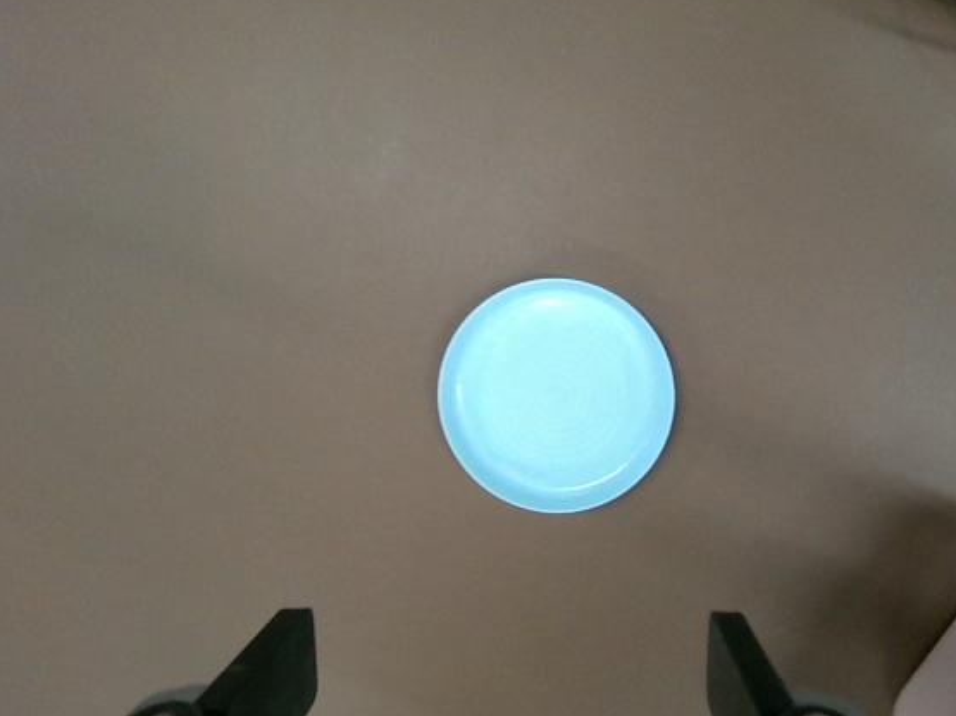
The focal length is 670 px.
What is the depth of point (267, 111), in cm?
53.4
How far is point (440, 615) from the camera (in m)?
0.57
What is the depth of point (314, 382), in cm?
55.9
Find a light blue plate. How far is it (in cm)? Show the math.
Location: (557, 379)
Endpoints: (438, 395), (674, 395)
Span in the image = 674 - 438 = 236 px
True span ≈ 18.6 cm
Depth = focal length * true span / span in the image = 670 * 18.6 / 236 = 52.8 cm
